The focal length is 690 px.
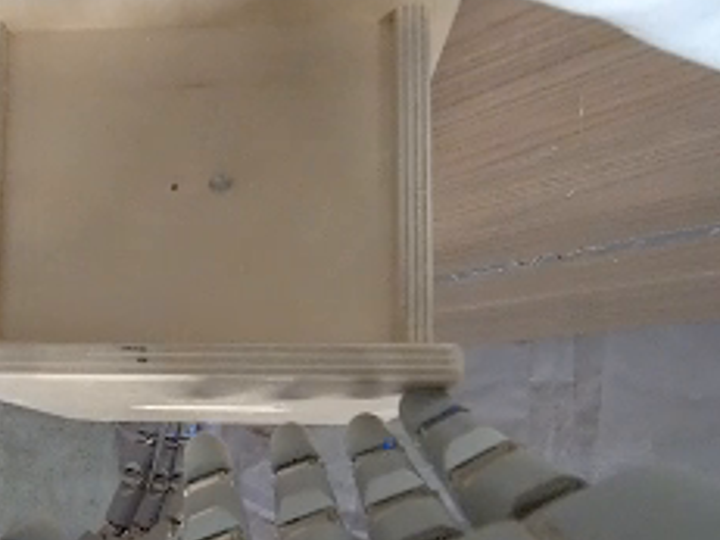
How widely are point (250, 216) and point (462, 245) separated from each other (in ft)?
0.885

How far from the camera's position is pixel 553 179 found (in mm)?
372

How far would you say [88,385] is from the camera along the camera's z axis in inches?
7.33

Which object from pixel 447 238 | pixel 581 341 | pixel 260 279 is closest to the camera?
pixel 260 279

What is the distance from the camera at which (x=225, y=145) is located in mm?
210

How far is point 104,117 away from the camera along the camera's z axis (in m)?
0.206

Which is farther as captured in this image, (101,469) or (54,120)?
(101,469)

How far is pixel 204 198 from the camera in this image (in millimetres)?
206

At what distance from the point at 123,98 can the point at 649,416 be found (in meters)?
0.608

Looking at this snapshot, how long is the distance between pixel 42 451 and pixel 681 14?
108.5 centimetres

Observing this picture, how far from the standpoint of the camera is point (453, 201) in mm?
393

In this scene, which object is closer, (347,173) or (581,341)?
(347,173)

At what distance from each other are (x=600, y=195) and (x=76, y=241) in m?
0.284

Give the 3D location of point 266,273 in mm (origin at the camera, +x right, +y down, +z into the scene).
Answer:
(-28, 1, 201)

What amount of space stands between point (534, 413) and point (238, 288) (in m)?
0.595

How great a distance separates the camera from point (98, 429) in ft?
3.798

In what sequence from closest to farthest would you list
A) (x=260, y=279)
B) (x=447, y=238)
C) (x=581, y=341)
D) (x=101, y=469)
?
(x=260, y=279) → (x=447, y=238) → (x=581, y=341) → (x=101, y=469)

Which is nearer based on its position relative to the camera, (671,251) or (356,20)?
(356,20)

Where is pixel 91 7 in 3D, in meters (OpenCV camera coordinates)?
(-0.080, -0.070, 0.207)

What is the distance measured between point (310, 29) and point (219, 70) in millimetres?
28

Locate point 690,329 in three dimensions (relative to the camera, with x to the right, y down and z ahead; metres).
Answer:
(0.288, 0.056, 0.696)

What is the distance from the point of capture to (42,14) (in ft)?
0.676

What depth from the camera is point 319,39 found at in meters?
0.219
